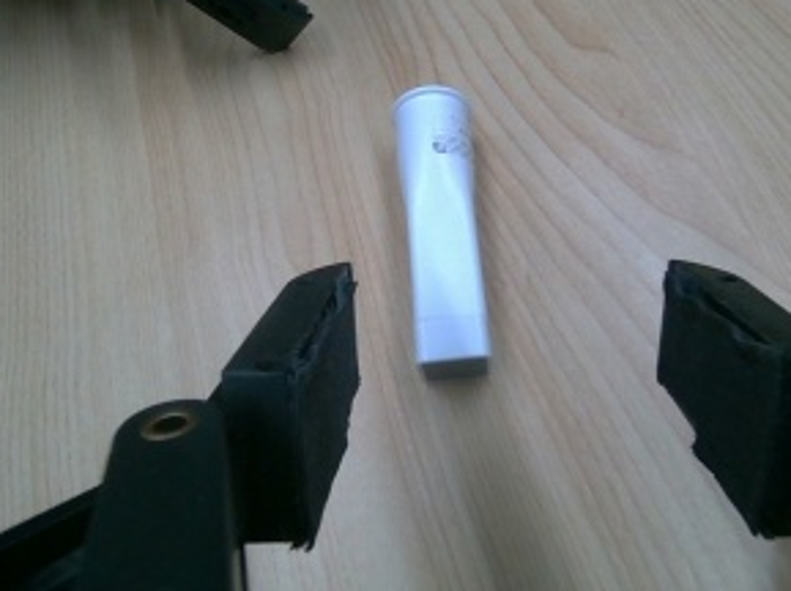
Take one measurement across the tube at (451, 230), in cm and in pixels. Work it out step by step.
Real size ≈ 1.9 cm
Endpoints: (410, 234), (478, 228)
Apparent size = √((478 - 410)² + (234 - 228)²) = 68 px
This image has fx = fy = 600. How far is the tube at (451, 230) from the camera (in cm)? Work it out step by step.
Distance from the camera = focal length × real size / apparent size = 600 × 1.9 / 68 = 16.8 cm
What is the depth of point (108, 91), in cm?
23.0
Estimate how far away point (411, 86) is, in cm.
22.2
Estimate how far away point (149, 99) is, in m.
0.226
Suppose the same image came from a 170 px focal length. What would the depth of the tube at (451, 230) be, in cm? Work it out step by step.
Distance from the camera = focal length × real size / apparent size = 170 × 1.9 / 68 = 4.8 cm
